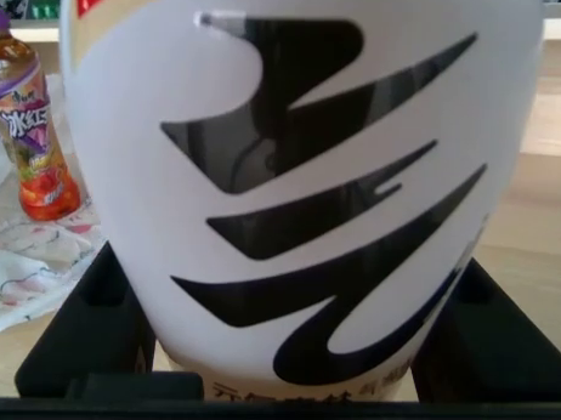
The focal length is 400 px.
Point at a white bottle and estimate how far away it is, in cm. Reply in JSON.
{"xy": [306, 191], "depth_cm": 5.2}
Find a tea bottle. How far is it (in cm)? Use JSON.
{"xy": [21, 121], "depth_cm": 40.0}
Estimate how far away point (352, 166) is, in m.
0.051
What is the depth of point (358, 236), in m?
0.056
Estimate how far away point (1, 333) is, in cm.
31.8
